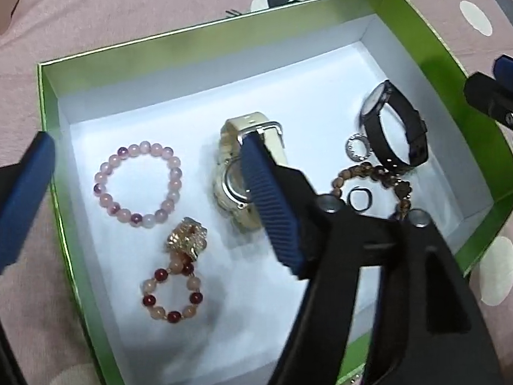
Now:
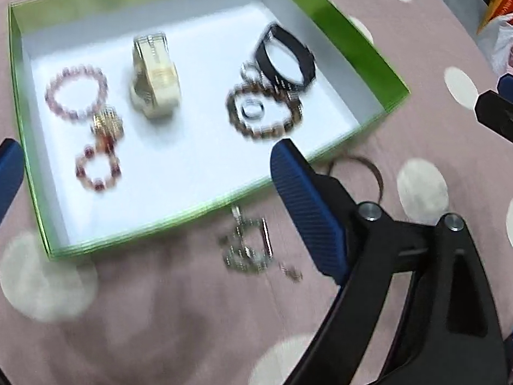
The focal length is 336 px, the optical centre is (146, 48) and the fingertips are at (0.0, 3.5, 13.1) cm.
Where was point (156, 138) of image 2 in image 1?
[248, 247]
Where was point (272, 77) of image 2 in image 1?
[384, 156]
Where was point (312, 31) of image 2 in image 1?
[421, 85]
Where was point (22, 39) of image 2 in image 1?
[59, 106]
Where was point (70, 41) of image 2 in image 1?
[127, 104]
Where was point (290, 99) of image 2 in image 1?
[399, 182]
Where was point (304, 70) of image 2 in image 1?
[411, 140]
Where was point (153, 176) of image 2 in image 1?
[243, 298]
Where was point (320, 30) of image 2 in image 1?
[429, 84]
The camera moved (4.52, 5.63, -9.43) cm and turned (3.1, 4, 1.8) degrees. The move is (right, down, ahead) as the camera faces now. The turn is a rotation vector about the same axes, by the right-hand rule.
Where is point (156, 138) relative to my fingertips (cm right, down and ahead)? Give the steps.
Match in image 1: (248, 247)
Lens distortion: too large to triangulate
Depth by eye ≈ 26.3 cm
Right of the camera ≈ 0.8 cm
Down from the camera ≈ 7.2 cm
Offset = (right, down, depth) - fingertips = (0.8, 7.2, 26.3) - (0.0, 3.5, 13.1) = (0.8, 3.7, 13.2) cm
If I closed now, would that point be between the fingertips? no
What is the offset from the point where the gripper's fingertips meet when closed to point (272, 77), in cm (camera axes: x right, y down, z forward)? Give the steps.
Match in image 1: (384, 156)
Lens distortion: too large to triangulate
Depth by eye ≈ 28.9 cm
Right of the camera ≈ 11.5 cm
Down from the camera ≈ 2.6 cm
Offset = (right, down, depth) - fingertips = (11.5, 2.6, 28.9) - (0.0, 3.5, 13.1) = (11.5, -0.9, 15.8) cm
If I closed now, would that point be between the fingertips? no
